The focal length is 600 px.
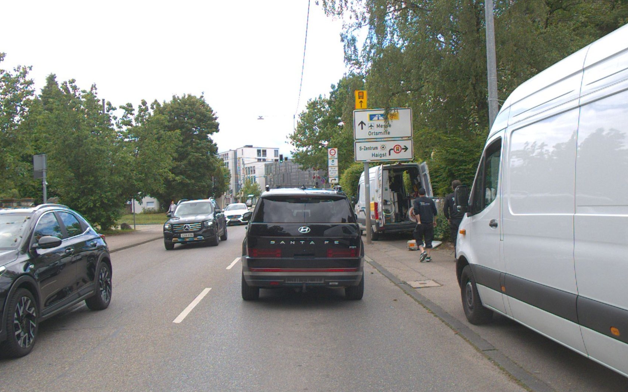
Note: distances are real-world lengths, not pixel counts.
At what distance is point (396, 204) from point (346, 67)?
499 cm

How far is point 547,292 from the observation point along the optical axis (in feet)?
16.6

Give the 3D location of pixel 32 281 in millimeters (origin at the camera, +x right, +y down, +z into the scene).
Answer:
(-2889, 839, 6093)

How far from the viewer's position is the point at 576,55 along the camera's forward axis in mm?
4804

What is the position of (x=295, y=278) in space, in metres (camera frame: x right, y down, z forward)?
(-0.27, 1.13, 8.50)

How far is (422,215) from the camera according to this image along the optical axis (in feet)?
46.2

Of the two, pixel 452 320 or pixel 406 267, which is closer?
pixel 452 320

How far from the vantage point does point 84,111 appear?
91.8ft

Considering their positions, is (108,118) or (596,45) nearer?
(596,45)

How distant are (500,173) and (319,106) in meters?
57.2

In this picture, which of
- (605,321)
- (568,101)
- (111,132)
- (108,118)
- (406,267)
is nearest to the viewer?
(605,321)

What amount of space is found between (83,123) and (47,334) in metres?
24.5

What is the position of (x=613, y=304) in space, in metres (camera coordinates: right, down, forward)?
(2.02, 0.70, 4.06)

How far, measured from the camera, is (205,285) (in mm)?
10820

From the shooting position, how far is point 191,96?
190 feet

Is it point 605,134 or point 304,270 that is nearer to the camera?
point 605,134

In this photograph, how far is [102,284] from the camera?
8.37 meters

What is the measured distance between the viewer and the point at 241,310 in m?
8.42

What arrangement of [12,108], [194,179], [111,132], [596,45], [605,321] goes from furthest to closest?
[194,179]
[111,132]
[12,108]
[596,45]
[605,321]

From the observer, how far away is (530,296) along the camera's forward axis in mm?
5440

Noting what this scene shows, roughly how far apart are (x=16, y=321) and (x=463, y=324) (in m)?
4.99

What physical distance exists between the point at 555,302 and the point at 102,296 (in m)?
6.44

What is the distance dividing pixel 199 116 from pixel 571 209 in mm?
53426
